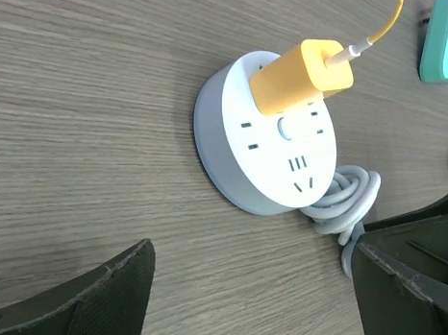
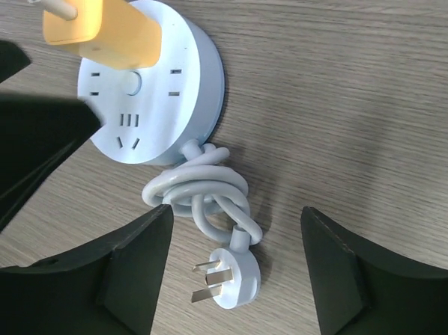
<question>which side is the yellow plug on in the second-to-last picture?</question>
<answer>right</answer>
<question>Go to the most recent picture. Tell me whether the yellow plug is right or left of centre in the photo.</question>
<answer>left</answer>
